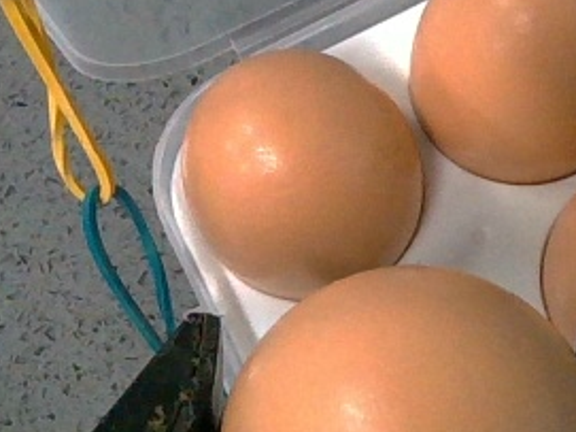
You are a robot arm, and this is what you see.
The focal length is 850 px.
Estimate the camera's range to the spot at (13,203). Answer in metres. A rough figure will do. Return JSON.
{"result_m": 0.20}
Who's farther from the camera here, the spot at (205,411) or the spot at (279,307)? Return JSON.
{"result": "spot at (279,307)"}
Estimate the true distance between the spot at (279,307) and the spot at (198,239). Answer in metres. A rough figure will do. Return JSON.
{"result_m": 0.02}
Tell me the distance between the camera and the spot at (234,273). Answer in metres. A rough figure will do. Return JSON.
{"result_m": 0.15}
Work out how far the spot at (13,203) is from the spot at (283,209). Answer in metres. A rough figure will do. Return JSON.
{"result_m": 0.09}
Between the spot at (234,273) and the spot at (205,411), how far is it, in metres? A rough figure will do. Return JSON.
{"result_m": 0.07}
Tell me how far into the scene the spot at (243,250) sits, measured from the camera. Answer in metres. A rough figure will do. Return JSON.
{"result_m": 0.14}
